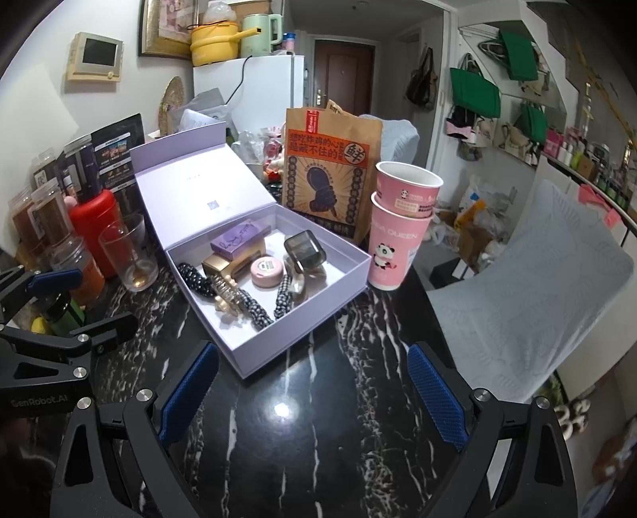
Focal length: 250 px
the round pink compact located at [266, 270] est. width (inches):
1.8
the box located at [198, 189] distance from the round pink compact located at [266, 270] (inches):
8.4
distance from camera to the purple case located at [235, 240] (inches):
13.7
